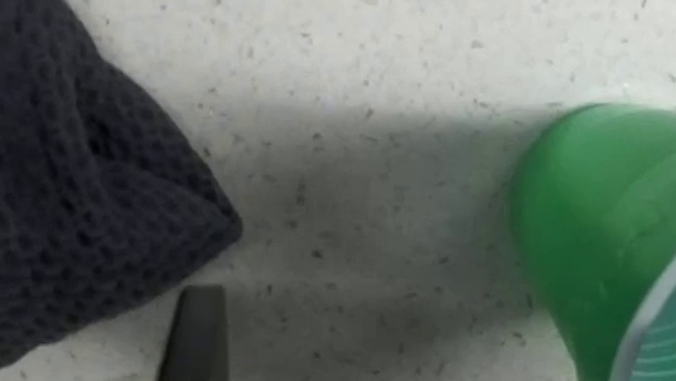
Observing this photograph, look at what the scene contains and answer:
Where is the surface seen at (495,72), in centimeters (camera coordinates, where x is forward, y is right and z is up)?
(25.4, 4.3, 3.2)

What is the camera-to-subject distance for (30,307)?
0.19m

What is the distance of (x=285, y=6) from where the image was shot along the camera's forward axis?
0.796 feet

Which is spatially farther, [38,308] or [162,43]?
[162,43]

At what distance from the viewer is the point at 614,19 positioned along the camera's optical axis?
25.3 cm

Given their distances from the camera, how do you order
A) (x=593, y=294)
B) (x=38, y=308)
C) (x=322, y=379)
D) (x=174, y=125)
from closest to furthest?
(x=593, y=294), (x=38, y=308), (x=174, y=125), (x=322, y=379)

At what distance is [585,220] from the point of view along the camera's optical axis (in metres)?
0.19

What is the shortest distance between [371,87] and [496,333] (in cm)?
8.4

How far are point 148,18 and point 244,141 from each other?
4.1cm

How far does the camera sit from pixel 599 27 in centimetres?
25.3

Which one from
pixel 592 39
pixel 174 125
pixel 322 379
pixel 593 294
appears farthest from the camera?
pixel 322 379

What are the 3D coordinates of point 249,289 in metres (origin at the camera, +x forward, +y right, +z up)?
(0.264, -0.026, -0.029)

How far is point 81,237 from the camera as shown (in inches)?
7.75

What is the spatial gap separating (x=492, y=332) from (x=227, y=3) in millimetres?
123

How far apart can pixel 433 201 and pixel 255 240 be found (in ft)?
0.17

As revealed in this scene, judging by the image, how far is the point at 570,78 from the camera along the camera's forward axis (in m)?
0.26

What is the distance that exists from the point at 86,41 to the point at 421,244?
110 mm

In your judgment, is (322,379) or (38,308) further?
(322,379)

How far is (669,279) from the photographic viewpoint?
147 mm

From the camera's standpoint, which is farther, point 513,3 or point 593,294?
point 513,3

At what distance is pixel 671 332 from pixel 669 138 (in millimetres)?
65

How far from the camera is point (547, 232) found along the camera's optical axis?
0.705 ft

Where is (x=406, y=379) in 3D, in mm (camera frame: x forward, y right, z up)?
(278, 21, -57)
